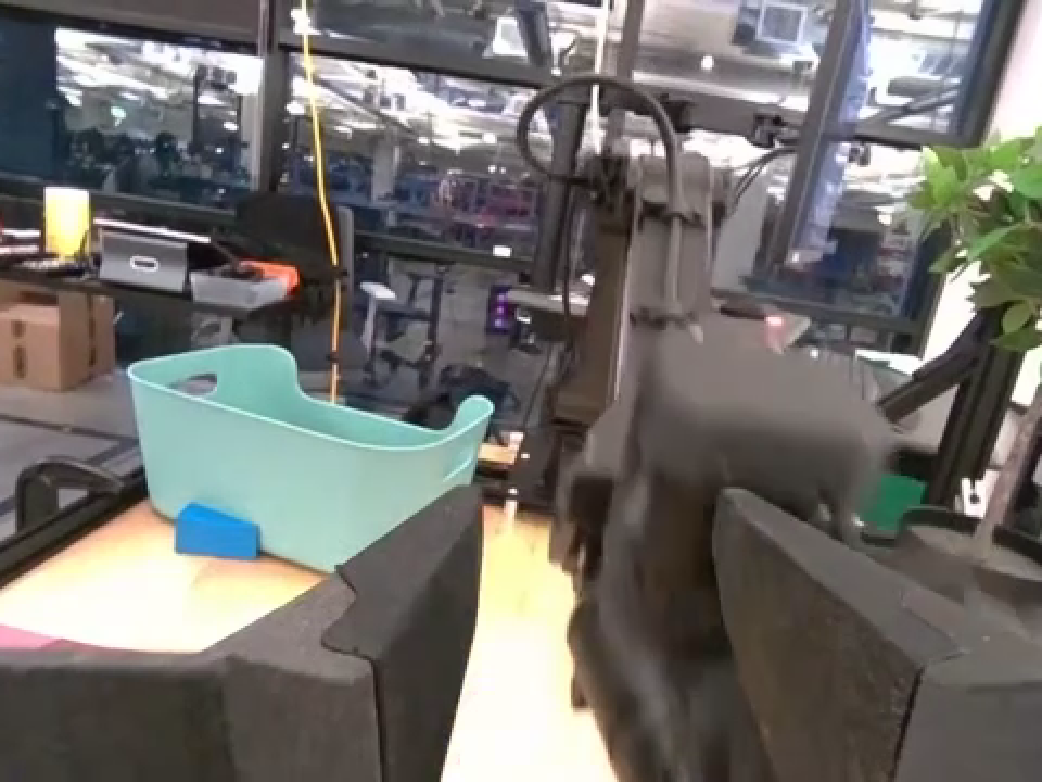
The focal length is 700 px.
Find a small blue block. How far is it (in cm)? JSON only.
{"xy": [215, 531], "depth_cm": 52.2}
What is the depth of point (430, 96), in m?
3.312
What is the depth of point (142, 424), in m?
0.545
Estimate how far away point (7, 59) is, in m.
3.280
